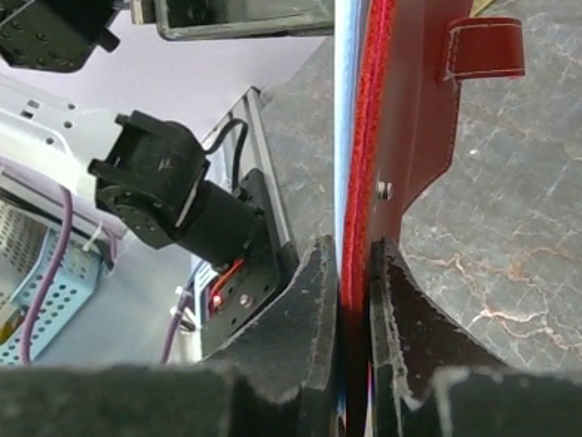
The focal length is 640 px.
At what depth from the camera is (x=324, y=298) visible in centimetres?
10.4

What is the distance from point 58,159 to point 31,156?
2.3 cm

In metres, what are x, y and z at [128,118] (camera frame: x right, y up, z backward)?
(-0.127, 0.080, -0.523)

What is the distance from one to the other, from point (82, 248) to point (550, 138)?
69.4 cm

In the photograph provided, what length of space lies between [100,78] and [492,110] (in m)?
0.55

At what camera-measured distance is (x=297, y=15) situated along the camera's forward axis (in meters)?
0.21

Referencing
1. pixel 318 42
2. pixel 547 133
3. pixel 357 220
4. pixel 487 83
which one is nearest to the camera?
pixel 357 220

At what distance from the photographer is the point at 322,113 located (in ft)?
2.08

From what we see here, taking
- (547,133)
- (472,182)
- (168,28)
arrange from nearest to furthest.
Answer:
(168,28)
(547,133)
(472,182)

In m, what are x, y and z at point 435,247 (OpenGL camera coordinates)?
(0.091, -0.018, -0.397)

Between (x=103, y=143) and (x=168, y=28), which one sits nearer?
(x=168, y=28)

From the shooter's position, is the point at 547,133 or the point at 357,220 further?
the point at 547,133

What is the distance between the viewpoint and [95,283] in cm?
88.9

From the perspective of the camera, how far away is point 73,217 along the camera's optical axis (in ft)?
2.86

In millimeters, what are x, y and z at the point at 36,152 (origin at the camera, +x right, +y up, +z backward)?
(-189, 51, -503)

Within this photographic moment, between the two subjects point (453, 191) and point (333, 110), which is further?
point (333, 110)

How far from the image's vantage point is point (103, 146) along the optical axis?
509 mm

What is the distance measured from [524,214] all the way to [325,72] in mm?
378

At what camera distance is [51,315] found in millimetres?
885

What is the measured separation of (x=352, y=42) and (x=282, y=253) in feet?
1.43

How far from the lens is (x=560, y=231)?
1.062 ft

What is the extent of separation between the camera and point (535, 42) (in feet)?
1.38

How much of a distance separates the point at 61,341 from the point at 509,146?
69.7 cm
